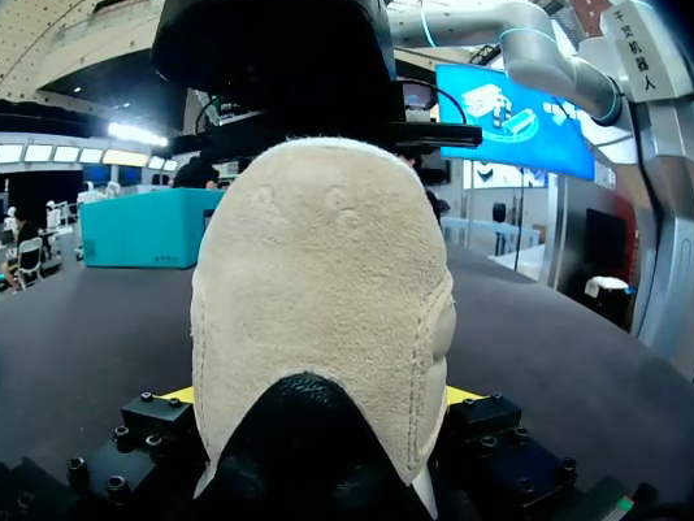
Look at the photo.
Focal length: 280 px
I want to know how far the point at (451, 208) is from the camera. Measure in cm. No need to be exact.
I'd say 473cm.

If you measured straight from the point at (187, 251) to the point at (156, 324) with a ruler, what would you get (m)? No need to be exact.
My estimate is 0.23m.

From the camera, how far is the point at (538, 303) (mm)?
It's about 320mm away.

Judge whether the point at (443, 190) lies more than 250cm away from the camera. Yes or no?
Yes.

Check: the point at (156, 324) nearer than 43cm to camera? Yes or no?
Yes.

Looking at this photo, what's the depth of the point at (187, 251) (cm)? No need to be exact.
41cm.

